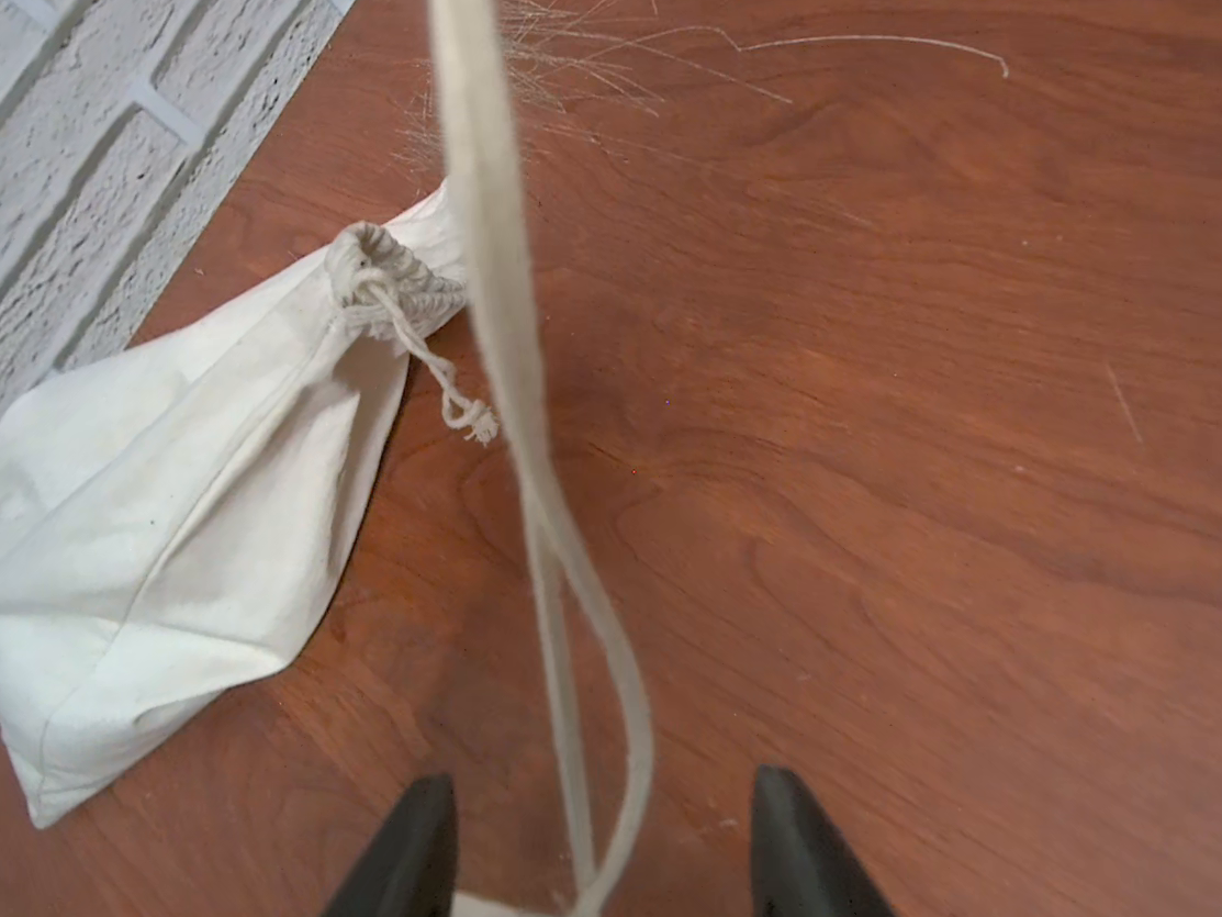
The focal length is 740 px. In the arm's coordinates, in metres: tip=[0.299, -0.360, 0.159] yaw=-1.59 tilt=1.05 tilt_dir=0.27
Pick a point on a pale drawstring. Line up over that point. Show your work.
Pale drawstring: at (466, 411)
Spot straight below the gripper: (833, 811)
Offset right in the picture ~ -0.133 m
Offset up in the picture ~ 0.141 m
Picture right, in the arm's axes = (cos(yaw), sin(yaw)) = (cos(-1.59), sin(-1.59)) = (-0.019, -1.000)
Picture up, in the arm's axes = (-sin(yaw), cos(yaw)) = (1.000, -0.019)
Move = offset right * picture right + offset up * picture up = -0.133 * (-0.019, -1.000) + 0.141 * (1.000, -0.019) = (0.144, 0.130) m
Goal = tip + move = (0.299, -0.360) + (0.144, 0.130) = (0.443, -0.230) m
Distance to move = sqrt(0.144**2 + 0.130**2) = 0.194 m
Lined up already (within 0.02 m)? 0.194 >= 0.02, so no
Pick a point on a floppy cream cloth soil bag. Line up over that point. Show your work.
Floppy cream cloth soil bag: at (180, 471)
Spot straight below the gripper: (833, 811)
Offset right in the picture ~ -0.182 m
Offset up in the picture ~ 0.093 m
Picture right, in the arm's axes = (cos(yaw), sin(yaw)) = (cos(-1.59), sin(-1.59)) = (-0.019, -1.000)
Picture up, in the arm's axes = (-sin(yaw), cos(yaw)) = (1.000, -0.019)
Move = offset right * picture right + offset up * picture up = -0.182 * (-0.019, -1.000) + 0.093 * (1.000, -0.019) = (0.096, 0.180) m
Goal = tip + move = (0.299, -0.360) + (0.096, 0.180) = (0.395, -0.180) m
Distance to move = sqrt(0.096**2 + 0.180**2) = 0.204 m
Lined up already (within 0.02 m)? 0.204 >= 0.02, so no
